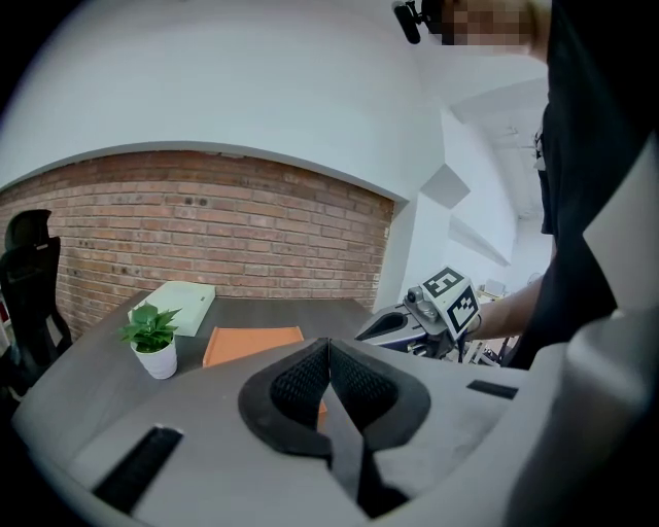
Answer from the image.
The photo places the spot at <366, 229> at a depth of 0.948 metres.
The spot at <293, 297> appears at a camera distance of 0.849 metres.
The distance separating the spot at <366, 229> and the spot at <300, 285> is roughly 0.528 metres.
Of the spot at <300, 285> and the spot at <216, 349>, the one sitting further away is the spot at <300, 285>.
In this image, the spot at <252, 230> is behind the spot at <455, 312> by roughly 0.524 metres.
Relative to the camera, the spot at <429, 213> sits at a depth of 0.881 metres.
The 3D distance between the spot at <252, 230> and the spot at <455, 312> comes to 0.783 metres.
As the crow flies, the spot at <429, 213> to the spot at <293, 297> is 0.994 metres.
